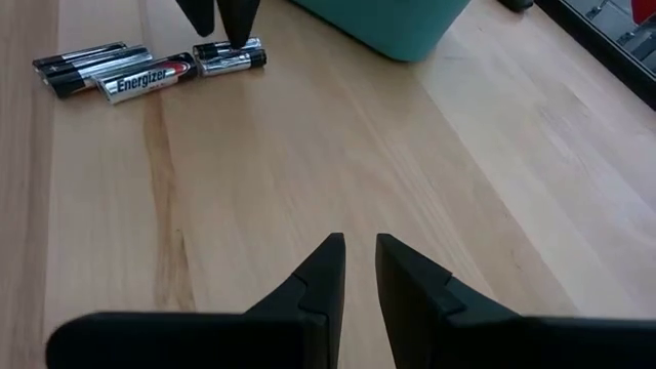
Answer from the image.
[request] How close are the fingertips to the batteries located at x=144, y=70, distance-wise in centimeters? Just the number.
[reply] 15.1
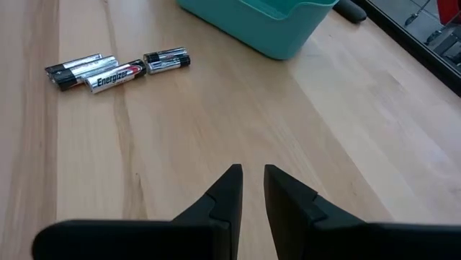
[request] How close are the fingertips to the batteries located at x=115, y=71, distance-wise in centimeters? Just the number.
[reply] 15.6
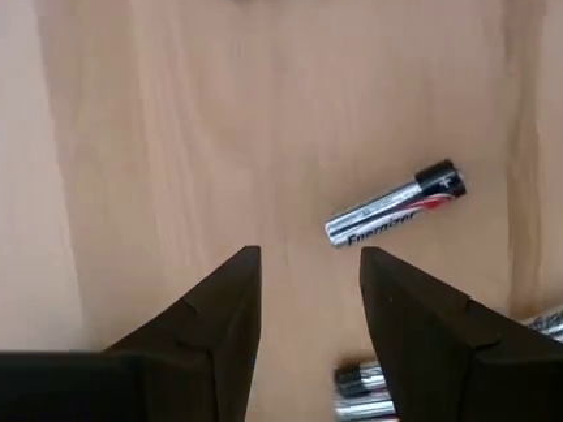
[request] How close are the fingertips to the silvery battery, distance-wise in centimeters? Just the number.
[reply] 4.9
